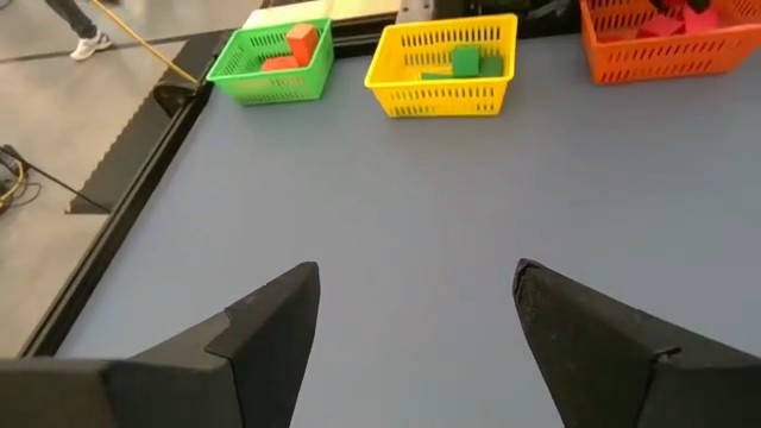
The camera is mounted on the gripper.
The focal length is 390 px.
Input: From the jaws, how far left or right is the green block at (466, 67)? Reply in plain English.
Output: Maybe 8.4 centimeters to the right.
Input: Would a 20 centimeters advance of the TCP along its approach vector fall short of the green block at (466, 67)?
Output: Yes
Input: Please tell me how far I should go up or down in the tool frame to center on the green block at (466, 67). Reply in plain English.
Output: 6.8 centimeters up in the tool frame.
